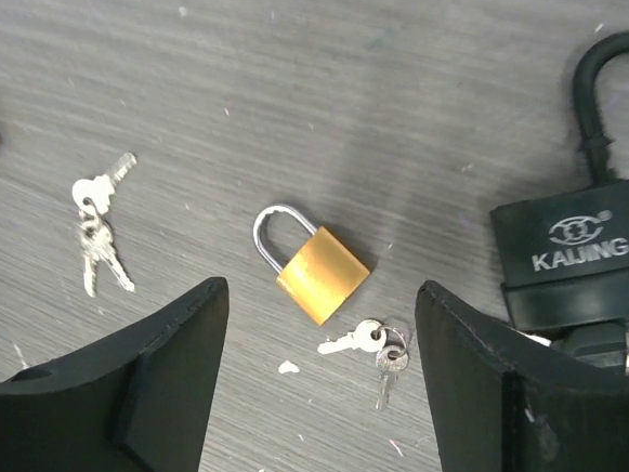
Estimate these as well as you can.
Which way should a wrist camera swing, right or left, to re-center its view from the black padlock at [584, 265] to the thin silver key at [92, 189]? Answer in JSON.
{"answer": "left"}

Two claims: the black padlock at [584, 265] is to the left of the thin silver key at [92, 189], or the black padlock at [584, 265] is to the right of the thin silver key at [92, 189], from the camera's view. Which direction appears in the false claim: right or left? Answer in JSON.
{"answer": "left"}

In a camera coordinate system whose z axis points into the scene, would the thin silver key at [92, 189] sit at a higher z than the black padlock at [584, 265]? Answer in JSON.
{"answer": "yes"}

